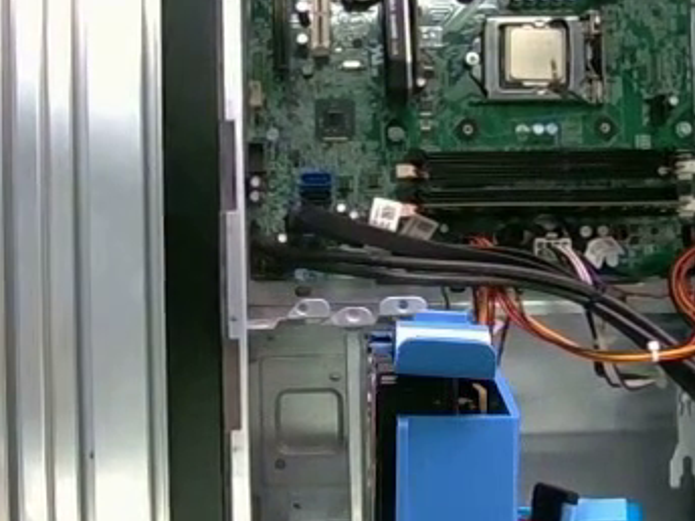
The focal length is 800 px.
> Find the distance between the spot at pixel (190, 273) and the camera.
roughly 0.274 m
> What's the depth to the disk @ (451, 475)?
roughly 0.127 m
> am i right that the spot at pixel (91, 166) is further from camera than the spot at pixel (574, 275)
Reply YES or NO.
YES
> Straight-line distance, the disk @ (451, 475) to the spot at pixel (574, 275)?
roughly 0.267 m
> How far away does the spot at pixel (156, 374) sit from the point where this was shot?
roughly 0.447 m
